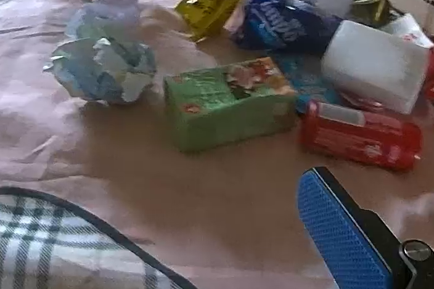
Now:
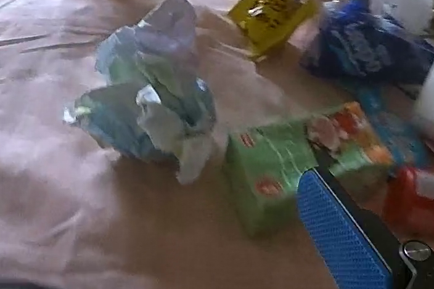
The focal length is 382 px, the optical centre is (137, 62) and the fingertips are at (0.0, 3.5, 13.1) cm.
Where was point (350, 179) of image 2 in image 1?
[260, 109]
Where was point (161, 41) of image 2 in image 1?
[112, 10]
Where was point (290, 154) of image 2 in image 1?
[211, 90]
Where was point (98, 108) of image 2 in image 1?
[69, 58]
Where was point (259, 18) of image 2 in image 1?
[196, 5]
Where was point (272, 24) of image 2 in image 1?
[207, 10]
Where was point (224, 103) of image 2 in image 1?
[167, 68]
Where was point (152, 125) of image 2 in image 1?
[104, 60]
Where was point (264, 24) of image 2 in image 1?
[200, 10]
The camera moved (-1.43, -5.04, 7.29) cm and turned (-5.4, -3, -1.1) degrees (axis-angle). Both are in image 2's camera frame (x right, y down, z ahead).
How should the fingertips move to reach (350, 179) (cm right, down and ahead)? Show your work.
Match in image 1: (260, 109)
Lens distortion: too large to triangulate
Depth ≈ 16.6 cm
Right of the camera ≈ 10.9 cm
Down from the camera ≈ 6.0 cm
Offset = (right, down, depth) − fingertips = (10.9, 6.0, 16.6) − (0.0, 3.5, 13.1) = (10.9, 2.5, 3.5) cm
Between the fingers? no
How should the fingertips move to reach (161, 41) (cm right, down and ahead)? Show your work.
Match in image 1: (112, 10)
Lens distortion: small
With the camera's turn undone = (112, 10) rotated by (5.4, 3, 1.1) degrees = (133, -27)
Disparity in y = -27 − 41 = -68 px
Pixels from centre = -27 − 62 = -89 px
Depth = (focal length × move down − pixels from centre × move ahead) / disparity = (382 × (-5.04) − (-89) × 7.29) / (-68) = (-1925.28 − (-648.81)) / (-68) = -1276.47 / (-68) = 18.8 cm
Right of the camera = (x − centre x) × depth / focal length = (161 − 137) × 18.8 / 382 = 1.2 cm
Down from the camera = (y − centre y) × depth / focal length = (41 − 62) × 18.8 / 382 = -1.0 cm
Offset = (right, down, depth) − fingertips = (1.2, -1.0, 18.8) − (0.0, 3.5, 13.1) = (1.2, -4.5, 5.7) cm
Between the fingers? no
